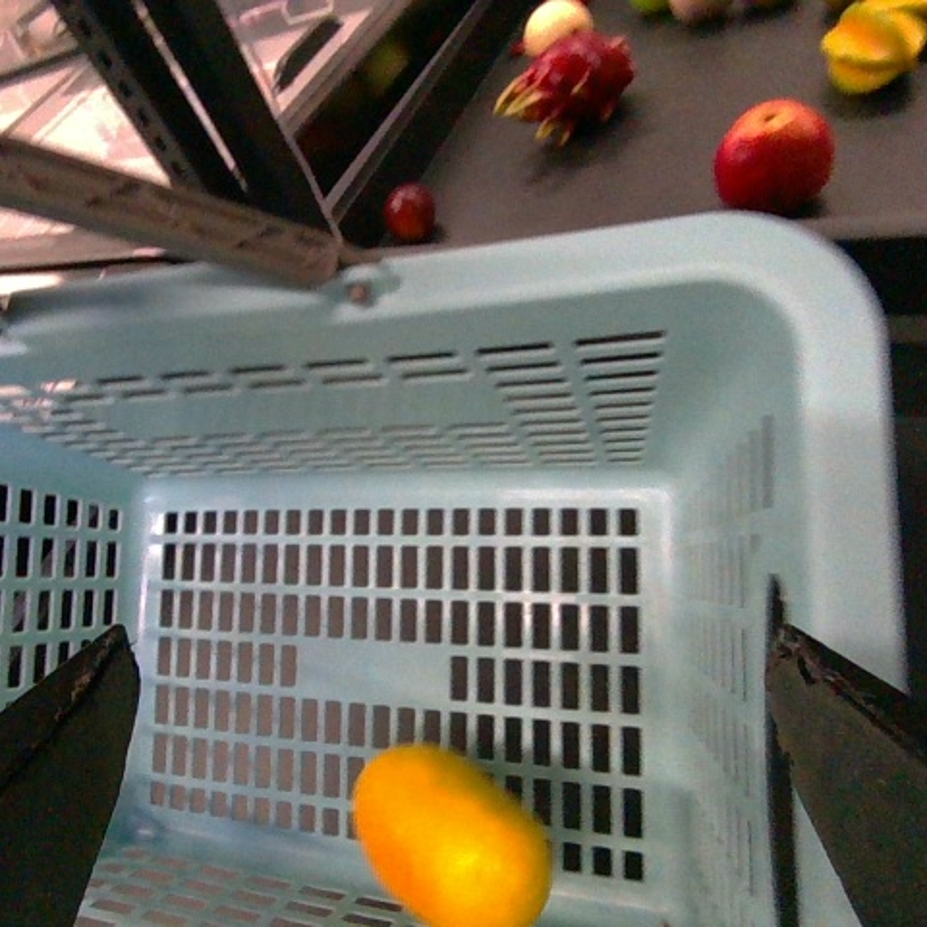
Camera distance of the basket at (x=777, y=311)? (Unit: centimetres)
18.2
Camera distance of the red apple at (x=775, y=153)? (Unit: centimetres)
64.1
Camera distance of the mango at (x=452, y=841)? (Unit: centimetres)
33.0
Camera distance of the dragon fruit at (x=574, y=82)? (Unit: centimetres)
84.4
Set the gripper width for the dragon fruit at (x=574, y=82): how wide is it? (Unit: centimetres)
14.0
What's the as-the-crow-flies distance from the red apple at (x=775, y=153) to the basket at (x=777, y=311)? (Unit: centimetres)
56.8
